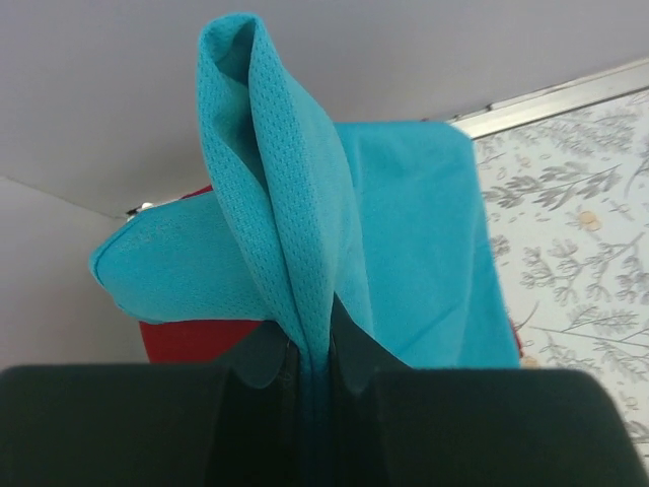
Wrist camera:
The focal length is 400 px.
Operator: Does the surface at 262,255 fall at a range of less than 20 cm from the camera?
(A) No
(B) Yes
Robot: (B) Yes
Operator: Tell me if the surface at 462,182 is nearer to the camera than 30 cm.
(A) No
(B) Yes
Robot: (B) Yes
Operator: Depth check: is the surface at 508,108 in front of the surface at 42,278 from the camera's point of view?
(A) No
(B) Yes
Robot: (A) No
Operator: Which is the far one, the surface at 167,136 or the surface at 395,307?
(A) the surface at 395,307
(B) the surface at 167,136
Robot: (B) the surface at 167,136
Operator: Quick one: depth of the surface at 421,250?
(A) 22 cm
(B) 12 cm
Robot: (A) 22 cm
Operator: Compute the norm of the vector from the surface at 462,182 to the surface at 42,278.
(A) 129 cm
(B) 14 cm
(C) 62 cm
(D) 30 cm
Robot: (D) 30 cm
